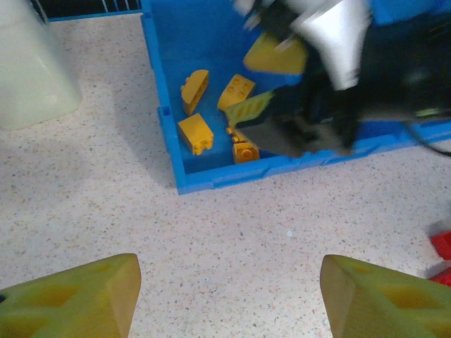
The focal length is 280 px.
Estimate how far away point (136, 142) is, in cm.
38.4
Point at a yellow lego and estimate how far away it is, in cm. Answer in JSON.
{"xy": [194, 130], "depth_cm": 35.9}
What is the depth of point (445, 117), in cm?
14.5
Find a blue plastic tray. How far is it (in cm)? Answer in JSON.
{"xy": [192, 34], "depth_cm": 39.1}
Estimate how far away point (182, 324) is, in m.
0.309
